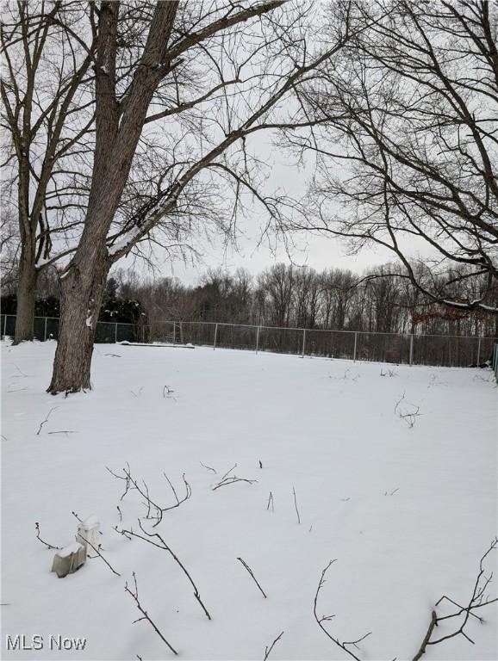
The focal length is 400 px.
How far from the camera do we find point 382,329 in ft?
115

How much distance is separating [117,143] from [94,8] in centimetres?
262

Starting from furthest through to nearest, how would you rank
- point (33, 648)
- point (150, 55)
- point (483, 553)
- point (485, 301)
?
point (485, 301) > point (150, 55) > point (483, 553) > point (33, 648)

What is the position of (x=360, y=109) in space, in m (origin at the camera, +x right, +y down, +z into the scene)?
(2.02, -4.00, 7.21)

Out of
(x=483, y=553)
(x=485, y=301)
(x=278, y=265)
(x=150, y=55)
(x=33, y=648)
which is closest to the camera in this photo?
(x=33, y=648)

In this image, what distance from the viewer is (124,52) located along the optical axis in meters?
6.27

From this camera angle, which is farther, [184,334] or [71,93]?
[184,334]

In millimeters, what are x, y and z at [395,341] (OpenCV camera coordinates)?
(6713, 492, 18219)

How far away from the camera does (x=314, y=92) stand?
7469mm

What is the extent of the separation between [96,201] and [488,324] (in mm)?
24672

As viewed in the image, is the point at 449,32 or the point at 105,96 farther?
the point at 449,32

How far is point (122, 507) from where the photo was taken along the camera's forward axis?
2143 mm

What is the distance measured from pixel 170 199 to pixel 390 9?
674 cm

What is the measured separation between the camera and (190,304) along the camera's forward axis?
155 feet

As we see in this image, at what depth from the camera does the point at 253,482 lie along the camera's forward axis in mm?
2525

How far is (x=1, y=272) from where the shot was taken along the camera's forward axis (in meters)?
28.6

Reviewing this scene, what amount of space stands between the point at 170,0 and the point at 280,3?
4.47 ft

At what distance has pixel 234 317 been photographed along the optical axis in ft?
157

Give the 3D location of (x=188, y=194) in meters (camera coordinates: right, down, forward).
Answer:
(-1.21, -2.69, 7.91)

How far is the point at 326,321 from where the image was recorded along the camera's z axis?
42.0 meters

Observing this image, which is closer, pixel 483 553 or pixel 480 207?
pixel 483 553

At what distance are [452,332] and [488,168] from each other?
22.7 metres

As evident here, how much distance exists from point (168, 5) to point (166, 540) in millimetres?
5709
